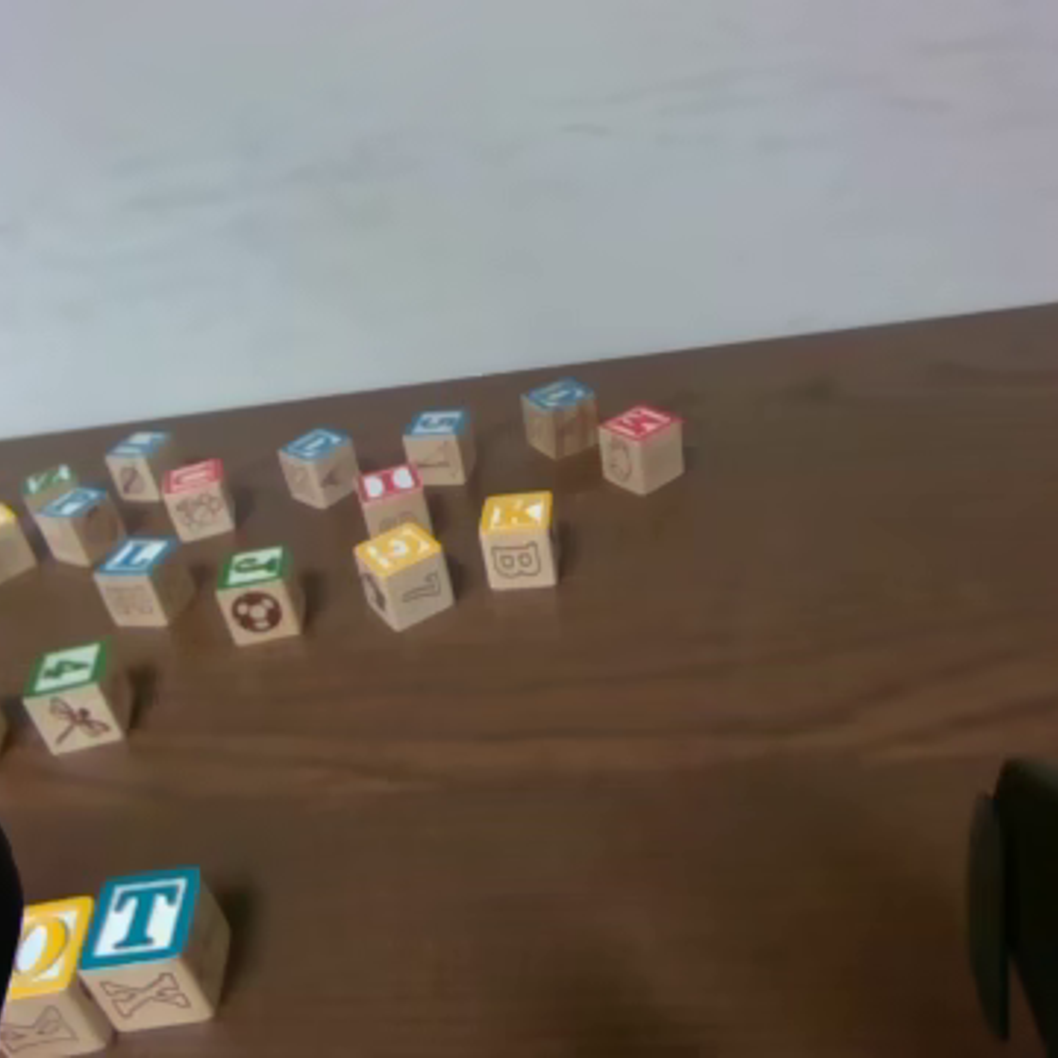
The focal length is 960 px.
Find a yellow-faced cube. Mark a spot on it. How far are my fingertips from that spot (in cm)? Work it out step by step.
Where the fingertips would meet: pixel (471, 875), depth ≈ 9.5 cm
Yellow-faced cube: pixel (518, 515), depth ≈ 41.3 cm
Ahead = object depth − fingertip depth = 41.3 − 9.5 = 31.8 cm
Right of the fingertips ≈ 2.0 cm
Down from the fingertips ≈ -3.9 cm
Total distance = √(ahead² + right² + down²) = √(31.8² + 2.0² + (-3.9)²) = 32.1 cm
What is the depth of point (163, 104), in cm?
55.0
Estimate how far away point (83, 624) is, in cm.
45.5
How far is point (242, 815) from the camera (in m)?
0.335
